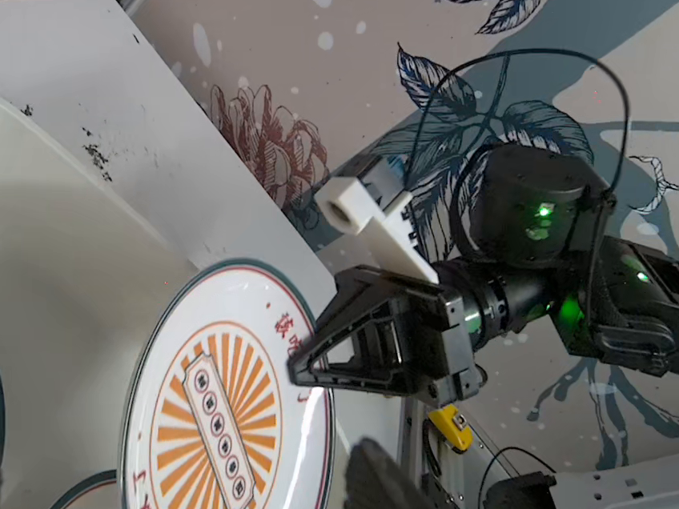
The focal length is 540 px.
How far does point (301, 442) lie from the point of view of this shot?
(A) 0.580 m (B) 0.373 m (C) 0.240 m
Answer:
(B) 0.373 m
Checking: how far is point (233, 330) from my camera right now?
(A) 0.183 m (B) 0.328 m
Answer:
(B) 0.328 m
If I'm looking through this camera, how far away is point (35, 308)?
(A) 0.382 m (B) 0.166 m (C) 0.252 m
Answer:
(A) 0.382 m
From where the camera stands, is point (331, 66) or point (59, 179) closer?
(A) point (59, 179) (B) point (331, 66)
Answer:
(A) point (59, 179)
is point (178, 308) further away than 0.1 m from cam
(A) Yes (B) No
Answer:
(A) Yes
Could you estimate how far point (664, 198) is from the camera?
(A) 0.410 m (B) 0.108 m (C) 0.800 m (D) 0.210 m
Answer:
(C) 0.800 m
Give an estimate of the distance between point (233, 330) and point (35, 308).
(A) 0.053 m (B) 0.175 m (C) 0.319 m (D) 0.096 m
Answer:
(B) 0.175 m
